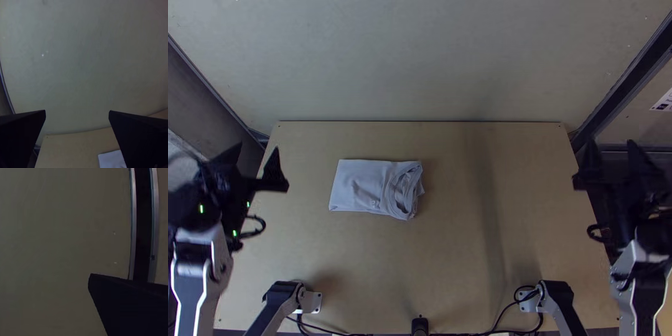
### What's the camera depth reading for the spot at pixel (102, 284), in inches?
3.9 in

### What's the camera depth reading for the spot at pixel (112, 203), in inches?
23.5 in

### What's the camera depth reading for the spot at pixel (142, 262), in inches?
25.5 in

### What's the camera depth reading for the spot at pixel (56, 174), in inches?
21.0 in

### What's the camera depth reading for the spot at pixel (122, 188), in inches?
23.8 in

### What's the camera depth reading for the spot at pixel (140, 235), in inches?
24.9 in

